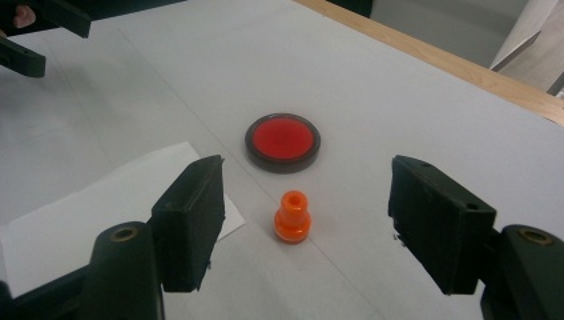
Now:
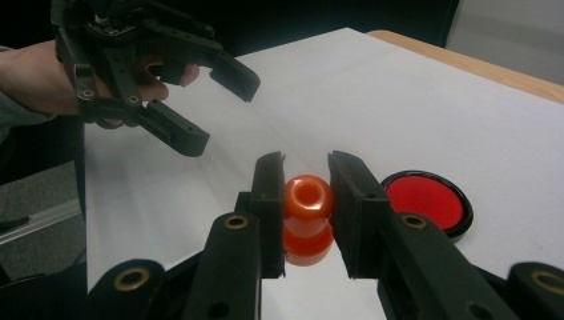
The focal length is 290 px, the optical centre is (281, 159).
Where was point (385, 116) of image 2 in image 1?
[272, 69]
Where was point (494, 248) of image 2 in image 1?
[333, 171]
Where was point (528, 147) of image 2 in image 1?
[383, 93]
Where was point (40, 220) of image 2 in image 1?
out of view
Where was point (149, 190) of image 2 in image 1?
[26, 142]
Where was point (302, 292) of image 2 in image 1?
hidden
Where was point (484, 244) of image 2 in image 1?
[327, 169]
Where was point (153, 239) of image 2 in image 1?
[27, 186]
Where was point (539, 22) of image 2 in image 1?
out of view
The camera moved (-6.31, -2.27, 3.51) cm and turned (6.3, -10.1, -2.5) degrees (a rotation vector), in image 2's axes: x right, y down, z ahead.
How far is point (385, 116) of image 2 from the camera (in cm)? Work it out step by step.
Match in image 1: (272, 69)
Lens distortion: small
Corrected for the turn = (272, 69) rotated by (-6.3, 10.1, 2.5) degrees = (326, 103)
Disparity in x = 326 - 385 = -59 px
Pixels from centre = 326 - 281 = 45 px
Depth = (focal length · move right - pixels from centre · move ahead) / disparity = (290 · (-6.31) - 45 · 3.51) / (-59) = (-1829.9 - 157.95) / (-59) = -1987.85 / (-59) = 33.7 cm
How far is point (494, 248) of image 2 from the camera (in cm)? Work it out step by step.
Match in image 1: (333, 171)
Lens distortion: small
Corrected for the turn = (333, 171) rotated by (-6.3, 10.1, 2.5) degrees = (388, 208)
Disparity in x = 388 - 494 = -106 px
Pixels from centre = 388 - 281 = 107 px
Depth = (focal length · move right - pixels from centre · move ahead) / disparity = (290 · (-6.31) - 107 · 3.51) / (-106) = (-1829.9 - 375.57) / (-106) = -2205.47 / (-106) = 20.8 cm
